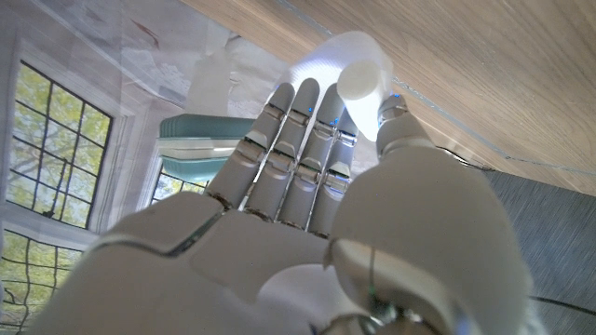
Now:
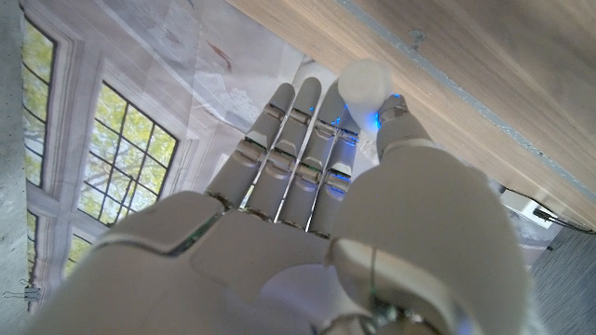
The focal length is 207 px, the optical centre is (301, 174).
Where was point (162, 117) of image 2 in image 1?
[92, 95]
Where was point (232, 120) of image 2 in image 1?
[166, 94]
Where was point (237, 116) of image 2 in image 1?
[170, 91]
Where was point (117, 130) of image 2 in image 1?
[43, 112]
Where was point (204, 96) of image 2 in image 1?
[134, 72]
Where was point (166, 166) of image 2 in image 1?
[102, 145]
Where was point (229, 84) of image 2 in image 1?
[158, 59]
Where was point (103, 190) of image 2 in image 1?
[34, 177]
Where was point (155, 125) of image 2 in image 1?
[85, 103]
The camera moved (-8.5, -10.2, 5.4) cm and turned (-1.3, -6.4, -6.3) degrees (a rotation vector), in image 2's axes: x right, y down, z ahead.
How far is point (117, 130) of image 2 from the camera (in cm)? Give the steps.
In image 1: (43, 112)
Lens distortion: small
With the camera's turn undone = (43, 112) rotated by (1.3, 6.4, 6.3) degrees = (101, 91)
Disparity in y = 91 - 130 = -39 px
Pixels from centre = 91 - 174 = -83 px
Depth = (focal length * move down - pixels from centre * move ahead) / disparity = (207 * (-10.2) - (-83) * 5.4) / (-39) = (-2111.4 - (-448.2)) / (-39) = -1663.2 / (-39) = 42.6 cm
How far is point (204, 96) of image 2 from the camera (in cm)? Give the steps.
In image 1: (134, 72)
Lens distortion: small, but non-square pixels can throw off triangulation
Depth: about 42.7 cm
